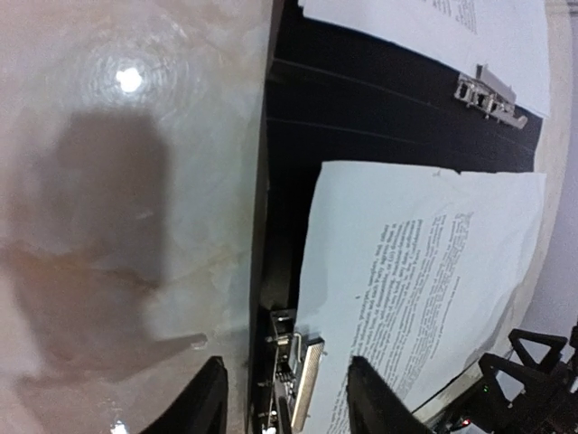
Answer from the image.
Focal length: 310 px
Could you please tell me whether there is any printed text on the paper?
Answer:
Yes, there are lines of printed text on the paper.
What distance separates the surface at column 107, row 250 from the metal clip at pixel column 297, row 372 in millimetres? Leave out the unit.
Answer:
89
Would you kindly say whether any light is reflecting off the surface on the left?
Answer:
Yes, a bright spot of light is reflecting off the glossy surface on the left.
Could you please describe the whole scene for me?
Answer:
The photo looks down at a shiny, beige marbled surface with black items that look like open folders or clipboards holding sheets of printed paper. Metal clip mechanisms are visible near the paper. Dark gripper fingers show at the bottom edge, and another dark mechanical object is at the lower right.
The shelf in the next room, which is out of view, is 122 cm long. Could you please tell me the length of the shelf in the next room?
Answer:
122 cm
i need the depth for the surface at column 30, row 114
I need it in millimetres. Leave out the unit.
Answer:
60
